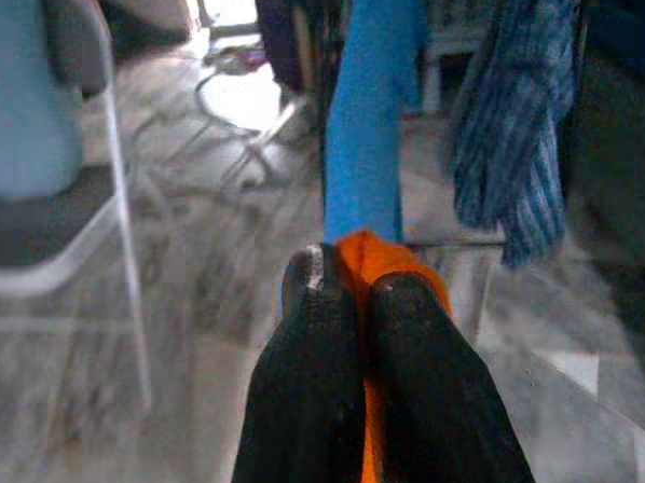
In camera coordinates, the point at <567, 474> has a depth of 757 mm.
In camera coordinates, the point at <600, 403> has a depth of 841 mm.
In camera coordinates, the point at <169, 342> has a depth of 1017 mm.
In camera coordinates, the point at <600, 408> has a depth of 834 mm.
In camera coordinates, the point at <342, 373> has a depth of 61 mm.
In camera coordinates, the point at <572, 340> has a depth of 941 mm.
